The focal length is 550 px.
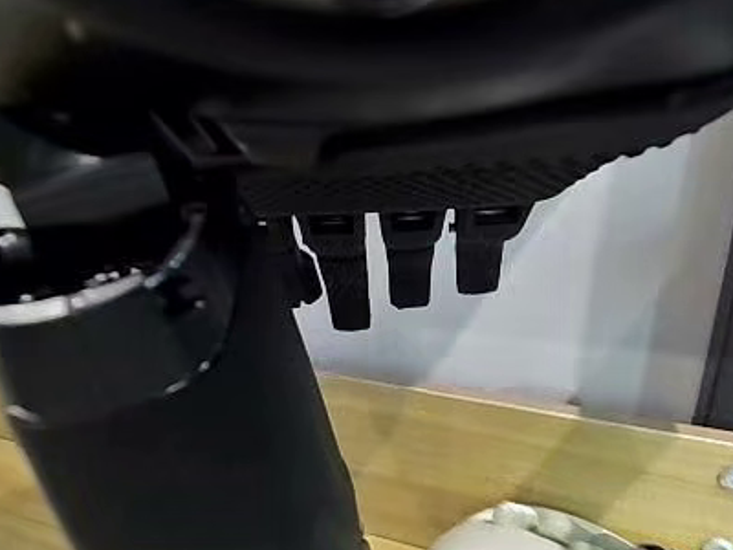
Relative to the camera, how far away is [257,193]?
0.239ft

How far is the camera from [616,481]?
263 millimetres

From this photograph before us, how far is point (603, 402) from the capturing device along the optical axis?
1.036 ft

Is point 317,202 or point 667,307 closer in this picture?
point 317,202

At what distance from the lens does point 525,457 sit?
278 mm

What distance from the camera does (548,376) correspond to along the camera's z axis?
1.072 feet

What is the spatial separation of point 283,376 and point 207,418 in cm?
1.0

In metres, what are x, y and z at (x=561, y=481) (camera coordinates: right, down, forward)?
(0.100, 0.105, 0.272)

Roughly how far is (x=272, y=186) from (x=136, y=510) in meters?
0.04

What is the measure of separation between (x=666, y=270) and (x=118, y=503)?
306 millimetres

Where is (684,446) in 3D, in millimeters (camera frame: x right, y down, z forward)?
(148, 80, 251)

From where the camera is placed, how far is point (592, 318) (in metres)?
0.32

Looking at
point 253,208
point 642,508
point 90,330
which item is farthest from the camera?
point 642,508

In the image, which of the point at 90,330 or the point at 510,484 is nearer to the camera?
the point at 90,330

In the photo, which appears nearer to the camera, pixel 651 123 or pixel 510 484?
pixel 651 123

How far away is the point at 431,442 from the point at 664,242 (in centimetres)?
16.3

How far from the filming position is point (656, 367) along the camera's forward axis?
303 mm

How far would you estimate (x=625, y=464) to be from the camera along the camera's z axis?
26.1 centimetres

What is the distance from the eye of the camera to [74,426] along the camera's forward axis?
0.179 ft

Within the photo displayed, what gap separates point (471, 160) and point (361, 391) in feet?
0.85

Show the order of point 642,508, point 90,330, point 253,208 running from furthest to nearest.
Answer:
point 642,508 → point 253,208 → point 90,330

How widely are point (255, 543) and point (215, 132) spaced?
0.152 feet

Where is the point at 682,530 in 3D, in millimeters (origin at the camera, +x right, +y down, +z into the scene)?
(152, 123, 253)
